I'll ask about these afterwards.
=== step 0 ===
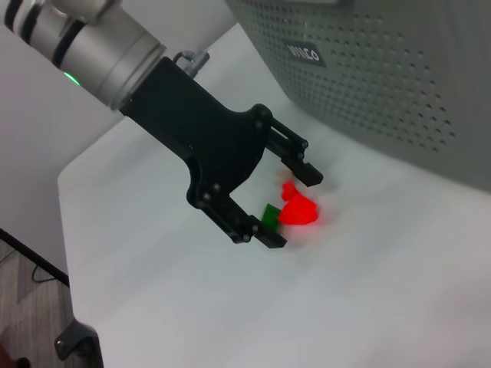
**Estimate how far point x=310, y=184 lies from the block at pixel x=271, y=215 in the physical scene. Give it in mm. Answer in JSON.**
{"result_mm": 43}

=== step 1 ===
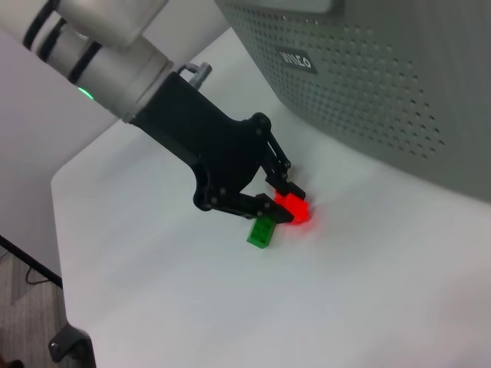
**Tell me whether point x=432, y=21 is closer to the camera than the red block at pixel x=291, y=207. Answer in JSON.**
{"result": true}

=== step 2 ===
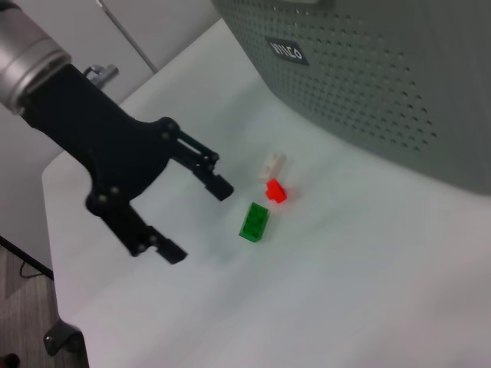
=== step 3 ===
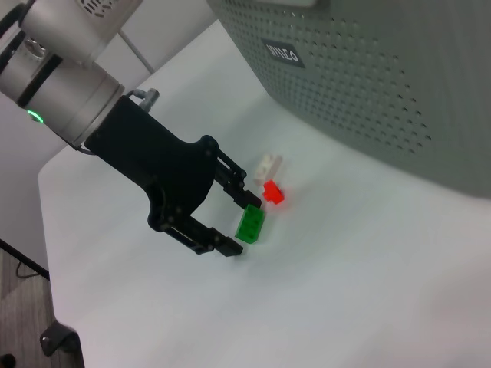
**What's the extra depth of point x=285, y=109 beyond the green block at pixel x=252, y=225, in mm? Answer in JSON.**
{"result_mm": 106}

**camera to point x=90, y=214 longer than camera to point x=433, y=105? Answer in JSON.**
{"result": true}

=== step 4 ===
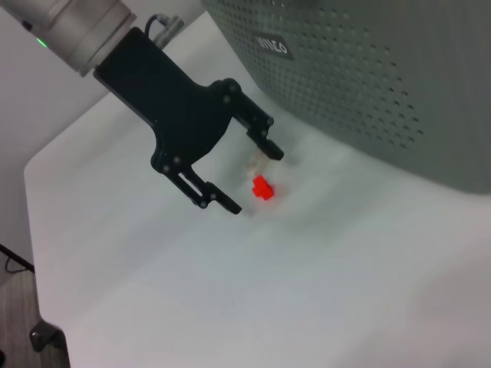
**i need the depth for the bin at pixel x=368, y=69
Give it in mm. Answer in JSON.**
{"result_mm": 267}

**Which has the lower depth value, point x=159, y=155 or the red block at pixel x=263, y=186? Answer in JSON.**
{"result": "point x=159, y=155"}

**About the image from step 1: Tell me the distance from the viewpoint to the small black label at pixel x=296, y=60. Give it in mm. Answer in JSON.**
{"result_mm": 368}

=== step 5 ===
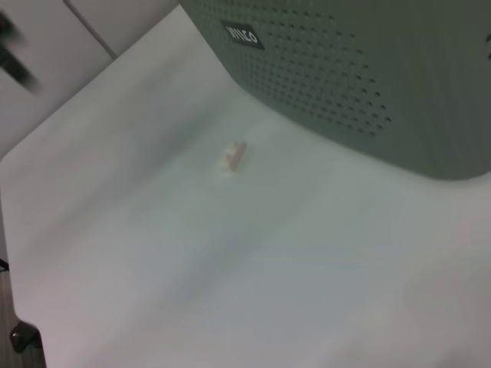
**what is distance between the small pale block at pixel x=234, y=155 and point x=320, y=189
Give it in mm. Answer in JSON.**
{"result_mm": 104}

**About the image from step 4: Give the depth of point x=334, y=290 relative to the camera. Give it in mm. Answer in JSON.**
{"result_mm": 311}

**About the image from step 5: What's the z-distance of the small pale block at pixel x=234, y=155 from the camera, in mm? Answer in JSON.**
{"result_mm": 429}

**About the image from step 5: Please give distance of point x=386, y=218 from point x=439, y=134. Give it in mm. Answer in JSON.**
{"result_mm": 72}

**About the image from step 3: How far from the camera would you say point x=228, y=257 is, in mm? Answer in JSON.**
{"result_mm": 401}

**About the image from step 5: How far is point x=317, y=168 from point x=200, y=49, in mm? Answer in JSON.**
{"result_mm": 326}

